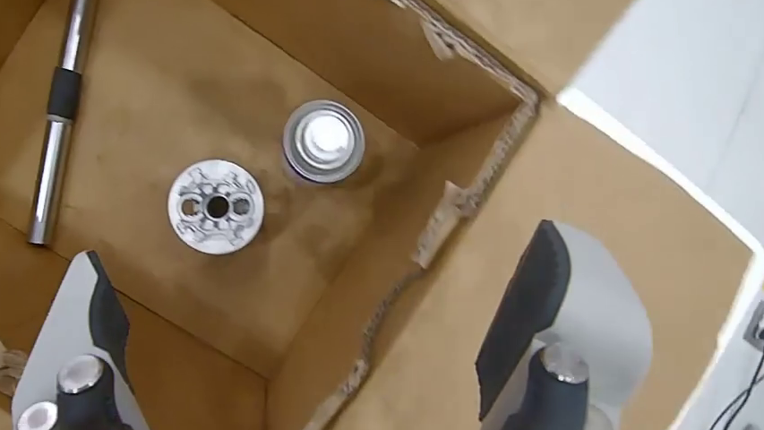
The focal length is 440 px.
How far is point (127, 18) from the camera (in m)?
0.32
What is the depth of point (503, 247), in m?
0.20
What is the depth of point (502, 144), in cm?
20.1
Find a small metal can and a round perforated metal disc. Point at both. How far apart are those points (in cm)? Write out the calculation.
Small metal can: pixel (321, 141), depth ≈ 28.3 cm
Round perforated metal disc: pixel (214, 207), depth ≈ 28.3 cm
Gap across the image ≈ 8.1 cm
Depth gap = 28.3 - 28.3 = 0.0 cm
Distance = √(gap across the image² + depth gap²) = √(8.1² + 0.0²) = 8.1 cm
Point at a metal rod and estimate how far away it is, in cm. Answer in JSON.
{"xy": [64, 96], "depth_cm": 30.0}
